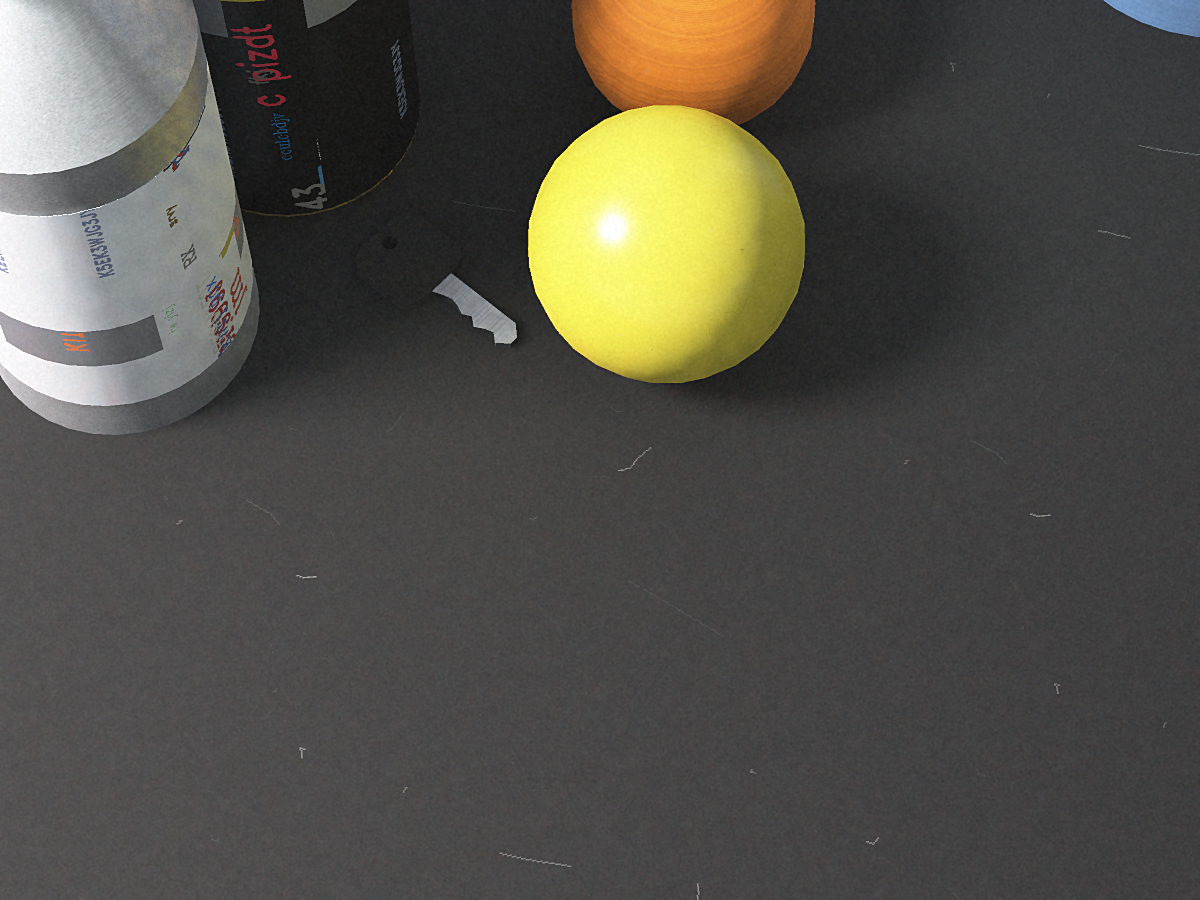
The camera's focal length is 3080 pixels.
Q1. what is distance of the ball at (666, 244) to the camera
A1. 0.708 m

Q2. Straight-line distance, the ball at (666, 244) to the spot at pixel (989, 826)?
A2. 0.153 m

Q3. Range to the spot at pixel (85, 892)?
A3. 0.702 m

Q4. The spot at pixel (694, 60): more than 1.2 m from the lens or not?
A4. No

